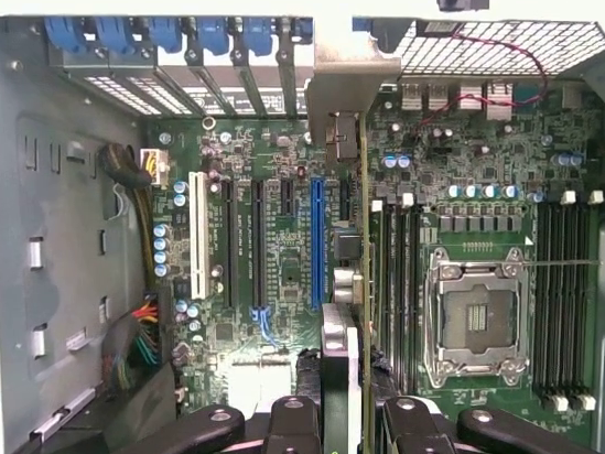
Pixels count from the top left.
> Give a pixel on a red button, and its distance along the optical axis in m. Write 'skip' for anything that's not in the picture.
skip
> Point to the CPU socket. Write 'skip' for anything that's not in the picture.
(476, 315)
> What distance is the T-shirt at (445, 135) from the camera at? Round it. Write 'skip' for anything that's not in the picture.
skip
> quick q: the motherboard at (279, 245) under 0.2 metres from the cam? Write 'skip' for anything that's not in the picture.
no
